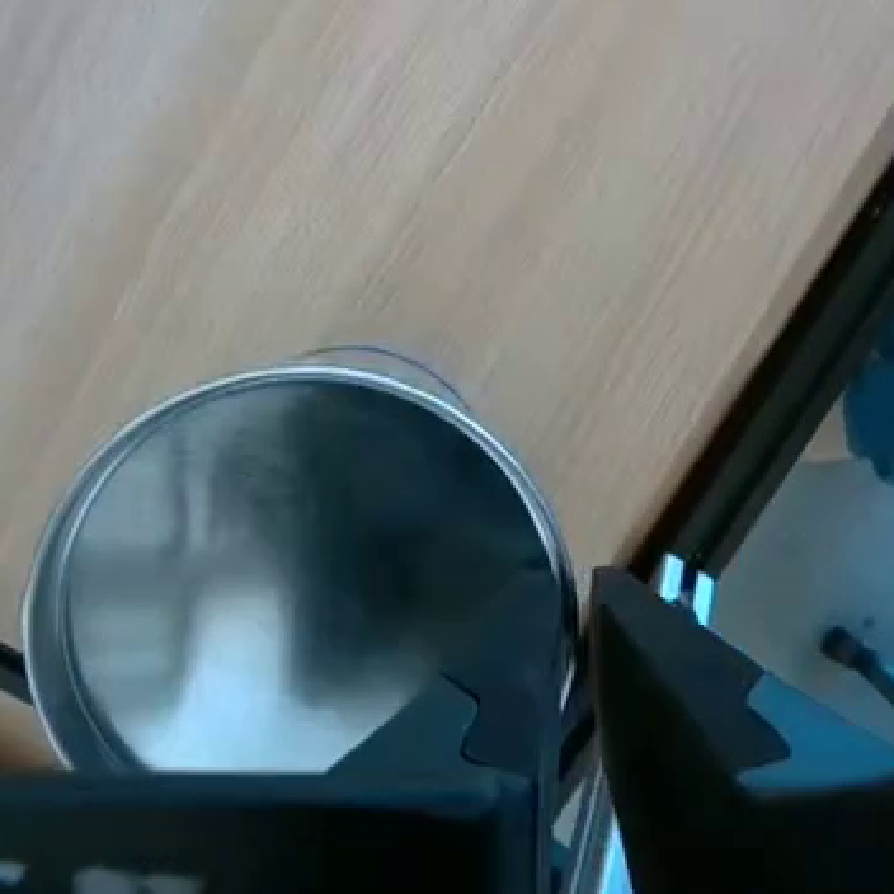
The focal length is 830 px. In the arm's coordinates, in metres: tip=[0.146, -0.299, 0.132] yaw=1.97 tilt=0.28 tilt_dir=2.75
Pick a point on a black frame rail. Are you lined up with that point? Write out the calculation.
Black frame rail: pixel (862, 278)
Where the gripper would land: (452, 480)
Offset right in the picture ≈ 0.127 m
Offset up in the picture ≈ 0.052 m
Picture right, in the arm's axes = (cos(yaw), sin(yaw)) = (cos(1.97), sin(1.97)) = (-0.389, 0.921)
Picture up, in the arm's axes = (-sin(yaw), cos(yaw)) = (-0.921, -0.389)
Move = offset right × picture right + offset up × picture up = 0.127 × (-0.389, 0.921) + 0.052 × (-0.921, -0.389) = (-0.097, 0.097) m
Goal = tip + move = (0.146, -0.299) + (-0.097, 0.097) = (0.049, -0.202) m
Distance to move = √((-0.097)² + 0.097²) = 0.137 m
Lined up (within 0.02 m)? 0.137 ≥ 0.02, so no
